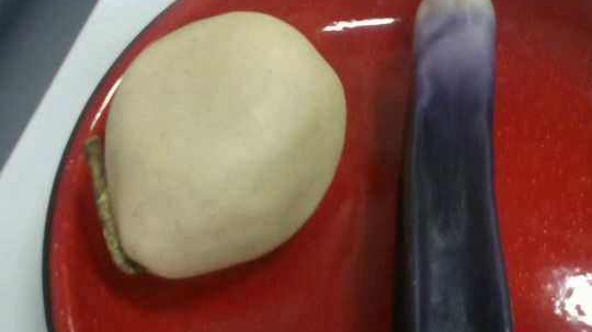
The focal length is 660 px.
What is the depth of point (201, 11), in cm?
24.5
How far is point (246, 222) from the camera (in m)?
0.201
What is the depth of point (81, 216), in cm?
22.1
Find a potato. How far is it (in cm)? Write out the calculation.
Location: (219, 155)
Edge pixels: (92, 174), (346, 111)
Apparent size = √((346 − 92)² + (174 − 111)²) = 262 px
Physical size ≈ 8.3 cm
Distance from the camera = focal length × physical size ÷ apparent size = 660 × 8.3 ÷ 262 = 20.9 cm
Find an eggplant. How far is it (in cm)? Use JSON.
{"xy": [452, 240], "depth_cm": 18.6}
